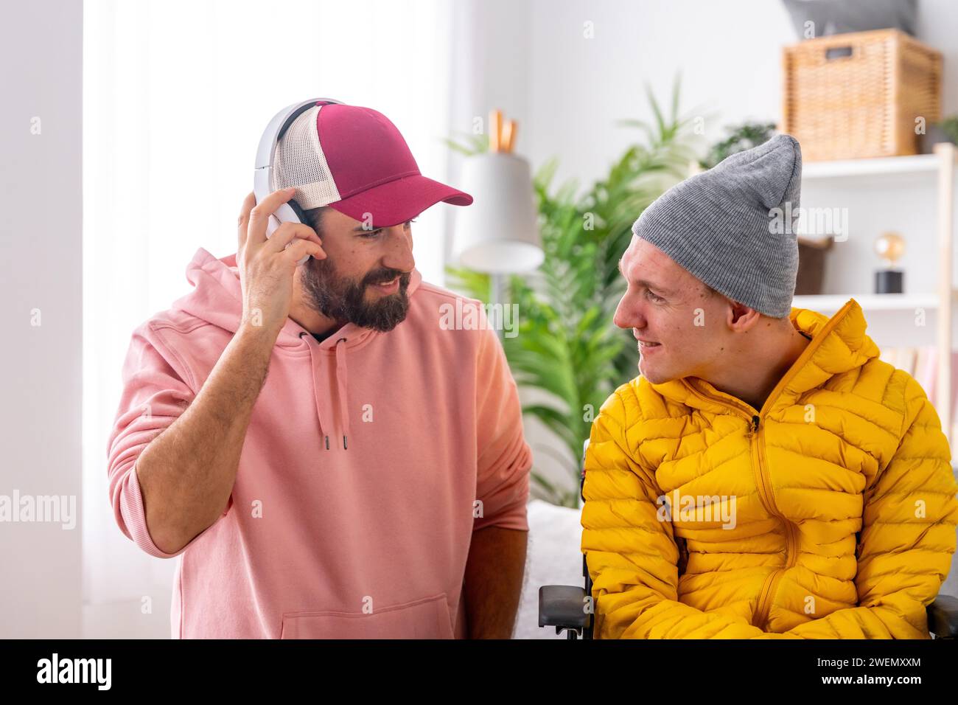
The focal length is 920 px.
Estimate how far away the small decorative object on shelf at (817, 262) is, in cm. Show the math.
Edge pixels: (816, 239), (813, 295)
True size ≈ 19.2 cm
Size in the image = √((816 - 813)² + (295 - 239)²) = 56 px
Distance from the camera = focal length · true size / size in the image = 920 · 19.2 / 56 = 315.4 cm
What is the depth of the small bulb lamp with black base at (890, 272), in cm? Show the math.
Edge pixels: (890, 232), (888, 294)
True size ≈ 20.2 cm
Size in the image = √((890 - 888)² + (294 - 232)²) = 62 px
Distance from the camera = focal length · true size / size in the image = 920 · 20.2 / 62 = 299.7 cm
